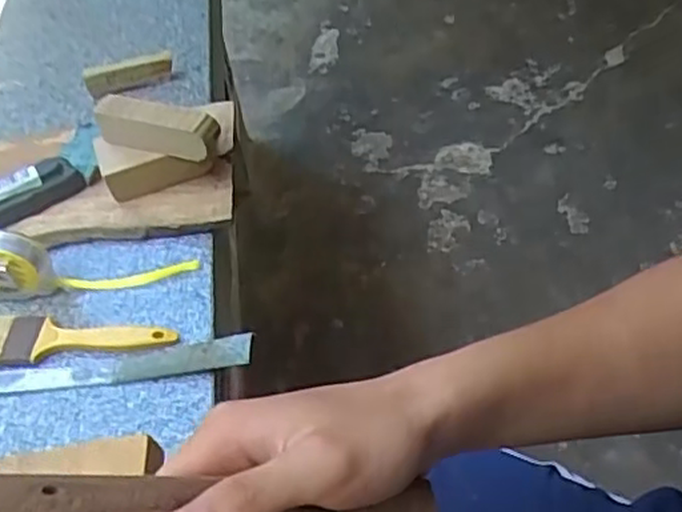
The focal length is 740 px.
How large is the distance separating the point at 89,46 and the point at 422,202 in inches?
31.52

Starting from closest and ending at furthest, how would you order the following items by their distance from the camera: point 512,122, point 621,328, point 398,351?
point 621,328, point 398,351, point 512,122

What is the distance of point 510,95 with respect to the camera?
5.634 ft

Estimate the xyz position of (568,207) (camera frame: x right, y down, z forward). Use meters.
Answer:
(0.451, -0.096, 1.461)

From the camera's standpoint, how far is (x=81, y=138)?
76.7 centimetres

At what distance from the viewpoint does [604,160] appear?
5.024 feet

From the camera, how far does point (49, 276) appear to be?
63.5 centimetres

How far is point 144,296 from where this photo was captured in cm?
63.8

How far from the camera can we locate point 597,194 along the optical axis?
148.7 cm

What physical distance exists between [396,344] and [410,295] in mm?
96

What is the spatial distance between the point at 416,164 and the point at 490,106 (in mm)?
234

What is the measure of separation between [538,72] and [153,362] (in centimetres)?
140.5

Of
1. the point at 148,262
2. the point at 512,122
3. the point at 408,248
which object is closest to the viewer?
the point at 148,262

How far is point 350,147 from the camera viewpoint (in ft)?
5.612

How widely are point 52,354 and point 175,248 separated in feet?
0.452

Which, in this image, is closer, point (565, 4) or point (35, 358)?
point (35, 358)

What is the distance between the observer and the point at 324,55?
76.39 inches

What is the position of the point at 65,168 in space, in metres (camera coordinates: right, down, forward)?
(-0.266, -0.084, 0.726)

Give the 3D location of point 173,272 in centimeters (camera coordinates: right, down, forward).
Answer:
(-14.5, 1.5, 65.1)

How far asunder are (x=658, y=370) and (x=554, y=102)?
1417mm

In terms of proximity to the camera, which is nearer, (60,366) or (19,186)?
(60,366)

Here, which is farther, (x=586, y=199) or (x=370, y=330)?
(x=586, y=199)

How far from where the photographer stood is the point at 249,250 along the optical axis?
1491mm
